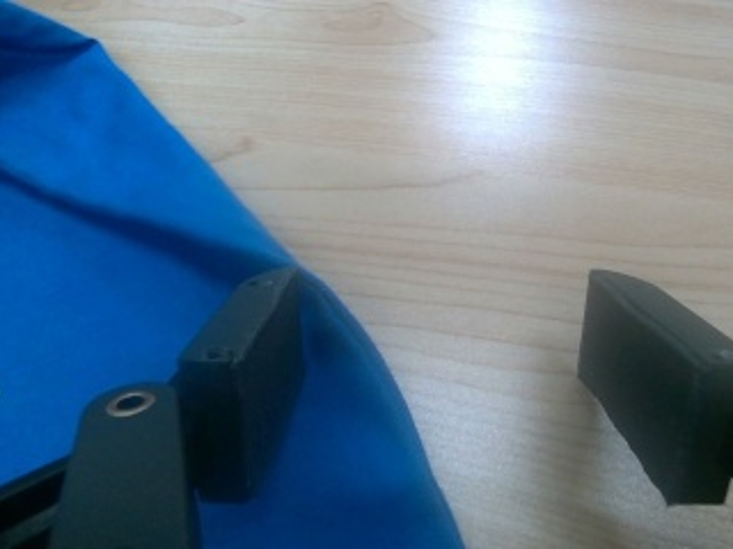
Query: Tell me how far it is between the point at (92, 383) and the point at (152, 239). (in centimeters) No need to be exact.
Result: 3 centimeters
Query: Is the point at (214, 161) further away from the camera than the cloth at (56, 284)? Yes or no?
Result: Yes
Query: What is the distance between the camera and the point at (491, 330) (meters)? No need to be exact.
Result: 0.11 meters
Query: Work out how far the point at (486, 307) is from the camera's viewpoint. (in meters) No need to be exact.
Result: 0.12 meters
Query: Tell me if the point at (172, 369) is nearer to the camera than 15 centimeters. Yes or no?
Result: Yes
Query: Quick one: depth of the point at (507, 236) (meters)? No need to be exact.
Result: 0.13 meters
